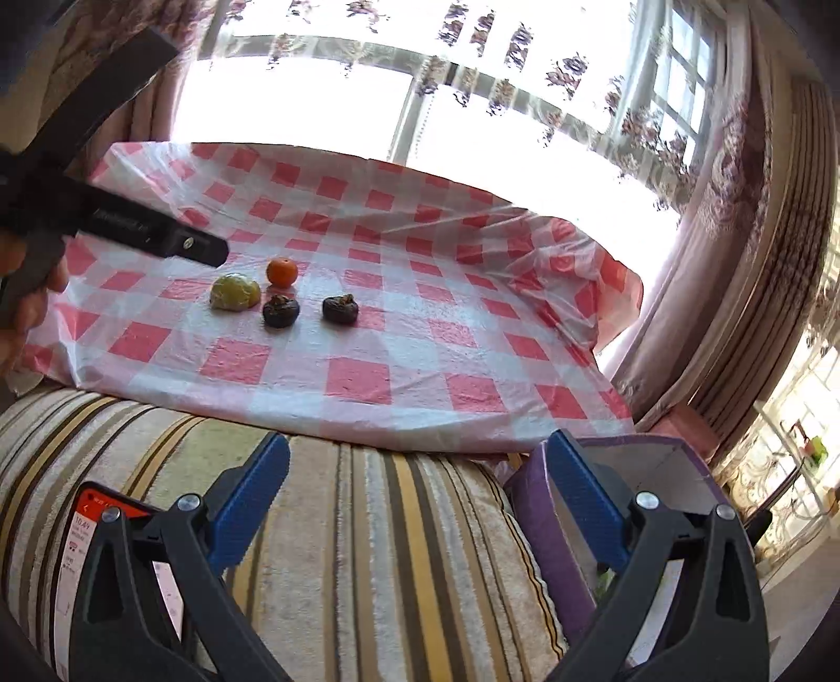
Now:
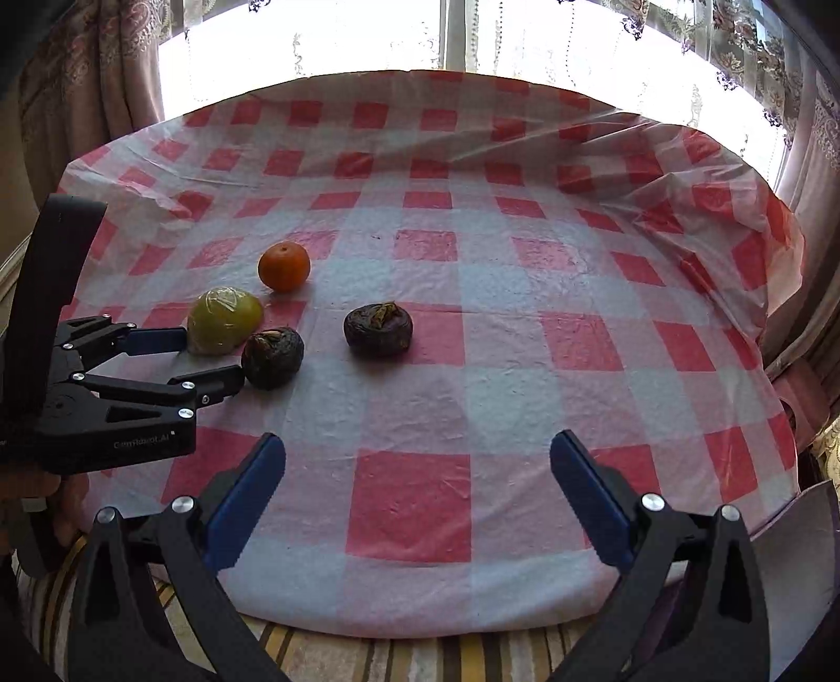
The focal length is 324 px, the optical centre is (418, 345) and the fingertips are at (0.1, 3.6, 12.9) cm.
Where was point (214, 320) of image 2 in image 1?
[238, 288]
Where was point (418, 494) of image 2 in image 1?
[362, 376]
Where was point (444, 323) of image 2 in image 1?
[374, 314]
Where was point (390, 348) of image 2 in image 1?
[347, 317]
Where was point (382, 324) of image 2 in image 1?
[345, 303]
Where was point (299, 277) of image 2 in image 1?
[292, 279]
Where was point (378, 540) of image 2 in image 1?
[341, 391]
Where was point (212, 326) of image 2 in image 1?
[236, 291]
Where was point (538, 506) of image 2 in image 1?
[426, 389]
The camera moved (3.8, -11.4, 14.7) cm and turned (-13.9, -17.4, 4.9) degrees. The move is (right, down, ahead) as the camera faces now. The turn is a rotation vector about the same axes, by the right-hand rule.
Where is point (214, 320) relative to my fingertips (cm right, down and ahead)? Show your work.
Same point in image 1: (238, 288)
Lens distortion: significant, but it mostly cancels in the depth
Without the rotation = (238, 288) rotated by (13.9, 17.4, -4.9) degrees = (337, 224)
Parallax in x = 337 − 214 = 123 px
Pixels from centre = 337 − 418 = -81 px
Depth = (focal length × move right − pixels from centre × move ahead) ÷ parallax = (324 × 3.8 − (-81) × 14.7) ÷ 123 = (1231.2 − (-1190.7)) ÷ 123 = 2421.9 ÷ 123 = 19.7 cm
Right of the camera ≈ -14.5 cm
Down from the camera ≈ -1.8 cm
From the fingertips = (right, down, depth) − fingertips = (-14.5, -1.8, 19.7) − (0.1, 3.6, 12.9) = (-14.6, -5.4, 6.8) cm
Between the fingers? no
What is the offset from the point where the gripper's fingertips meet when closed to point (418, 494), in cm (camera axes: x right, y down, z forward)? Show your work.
Same point in image 1: (362, 376)
Lens distortion: small
Without the rotation = (362, 376) rotated by (13.9, 17.4, -4.9) degrees = (461, 297)
Parallax in y = 297 − 494 = -197 px
Pixels from centre = 297 − 345 = -48 px
Depth = (focal length × move down − pixels from centre × move ahead) ÷ parallax = (324 × (-11.4) − (-48) × 14.7) ÷ (-197) = (-3693.6 − (-705.6)) ÷ (-197) = -2988 ÷ (-197) = 15.2 cm
Right of the camera ≈ 0.0 cm
Down from the camera ≈ 7.7 cm
From the fingertips = (right, down, depth) − fingertips = (0.0, 7.7, 15.2) − (0.1, 3.6, 12.9) = (-0.1, 4.1, 2.3) cm
Between the fingers? no
